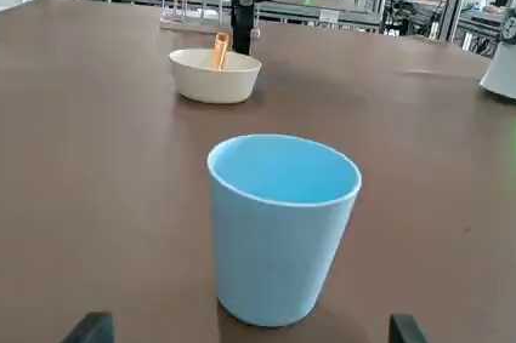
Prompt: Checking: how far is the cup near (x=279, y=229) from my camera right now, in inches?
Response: Seen from the camera, the cup near (x=279, y=229) lies at a depth of 8 in.

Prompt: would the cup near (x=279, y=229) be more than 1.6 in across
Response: yes

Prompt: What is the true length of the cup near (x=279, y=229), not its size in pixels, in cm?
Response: The longest side of the cup near (x=279, y=229) is approximately 10 cm.

